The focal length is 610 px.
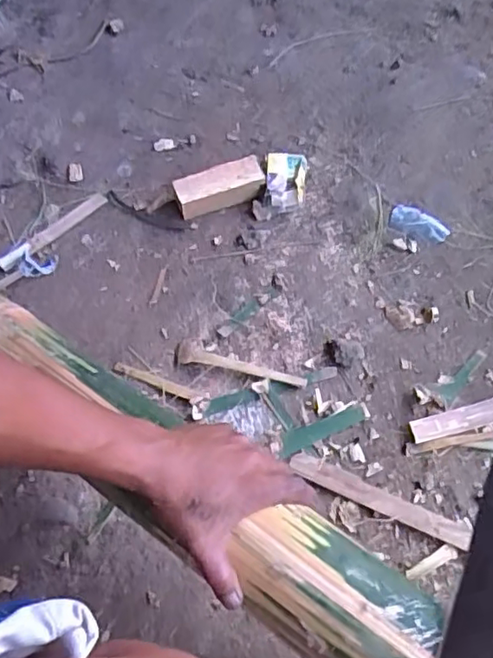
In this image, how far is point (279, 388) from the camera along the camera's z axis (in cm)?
75.9

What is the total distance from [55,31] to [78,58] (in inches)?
4.86

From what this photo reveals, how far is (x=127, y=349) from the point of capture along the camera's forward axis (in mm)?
793

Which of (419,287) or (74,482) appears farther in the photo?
(419,287)

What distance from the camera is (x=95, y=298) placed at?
2.776 feet

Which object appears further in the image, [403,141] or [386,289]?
[403,141]

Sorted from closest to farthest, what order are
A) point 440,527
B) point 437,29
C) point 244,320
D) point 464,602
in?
point 464,602, point 440,527, point 244,320, point 437,29

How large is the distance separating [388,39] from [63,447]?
1.107 meters

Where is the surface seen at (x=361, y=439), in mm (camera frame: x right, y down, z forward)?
(139, 133, 725)

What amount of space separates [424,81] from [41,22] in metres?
0.704

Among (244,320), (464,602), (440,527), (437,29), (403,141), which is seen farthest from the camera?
(437,29)

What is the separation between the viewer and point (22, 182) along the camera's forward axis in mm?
929

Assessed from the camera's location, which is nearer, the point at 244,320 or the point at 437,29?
the point at 244,320

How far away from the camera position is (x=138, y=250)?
87.6 cm

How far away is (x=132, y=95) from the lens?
3.416 ft

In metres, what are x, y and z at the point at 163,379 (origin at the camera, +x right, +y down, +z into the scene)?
(-0.103, 0.063, 0.767)

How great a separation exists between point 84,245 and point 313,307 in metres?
0.336

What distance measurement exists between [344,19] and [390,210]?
22.37 inches

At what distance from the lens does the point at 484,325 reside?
808 mm

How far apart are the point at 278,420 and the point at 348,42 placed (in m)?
0.815

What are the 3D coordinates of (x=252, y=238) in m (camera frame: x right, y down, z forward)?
(0.010, -0.129, 0.882)

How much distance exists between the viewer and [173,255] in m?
0.874

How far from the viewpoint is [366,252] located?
2.860ft
